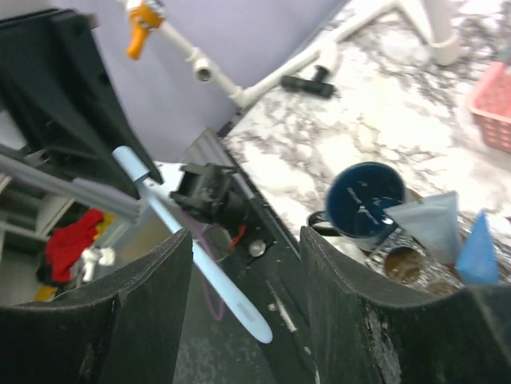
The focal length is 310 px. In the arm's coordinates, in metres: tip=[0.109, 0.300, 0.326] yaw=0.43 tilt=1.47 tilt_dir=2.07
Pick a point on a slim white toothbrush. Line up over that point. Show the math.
Slim white toothbrush: at (238, 303)
Spot straight below the gripper: (407, 328)
Error right in the picture ≈ -0.070 m
Error up in the picture ≈ -0.004 m
Picture right, in the arm's axes = (cos(yaw), sin(yaw)) = (cos(0.43), sin(0.43)) = (0.909, 0.417)
Picture up, in the arm's axes = (-sin(yaw), cos(yaw)) = (-0.417, 0.909)
Move = error right * picture right + error up * picture up = -0.070 * (0.909, 0.417) + (-0.004) * (-0.417, 0.909) = (-0.062, -0.033) m
New position = tip + move = (0.109, 0.300) + (-0.062, -0.033) = (0.047, 0.267) m
Length of the move = sqrt((-0.062)^2 + (-0.033)^2) = 0.070 m
Lined up before the move (within 0.02 m)? 0.070 >= 0.02, so no
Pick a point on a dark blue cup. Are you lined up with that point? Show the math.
Dark blue cup: at (370, 187)
Spot straight below the gripper: (407, 328)
Error right in the picture ≈ 0.011 m, after correcting for the viewing angle (in raw pixels, the point is left of the landing spot)
Error up in the picture ≈ 0.152 m
Picture right, in the arm's axes = (cos(yaw), sin(yaw)) = (cos(0.43), sin(0.43)) = (0.909, 0.417)
Picture up, in the arm's axes = (-sin(yaw), cos(yaw)) = (-0.417, 0.909)
Move = error right * picture right + error up * picture up = 0.011 * (0.909, 0.417) + 0.152 * (-0.417, 0.909) = (-0.053, 0.143) m
New position = tip + move = (0.109, 0.300) + (-0.053, 0.143) = (0.056, 0.443) m
Length of the move = sqrt((-0.053)^2 + 0.143^2) = 0.153 m
Lined up (within 0.02 m)? 0.153 >= 0.02, so no
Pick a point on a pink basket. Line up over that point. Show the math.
Pink basket: at (490, 95)
Spot straight below the gripper: (407, 328)
Error right in the picture ≈ 0.165 m
Error up in the picture ≈ 0.217 m
Picture right, in the arm's axes = (cos(yaw), sin(yaw)) = (cos(0.43), sin(0.43)) = (0.909, 0.417)
Picture up, in the arm's axes = (-sin(yaw), cos(yaw)) = (-0.417, 0.909)
Move = error right * picture right + error up * picture up = 0.165 * (0.909, 0.417) + 0.217 * (-0.417, 0.909) = (0.059, 0.266) m
New position = tip + move = (0.109, 0.300) + (0.059, 0.266) = (0.168, 0.566) m
Length of the move = sqrt(0.059^2 + 0.266^2) = 0.272 m
Lined up before the move (within 0.02 m)? 0.272 >= 0.02, so no
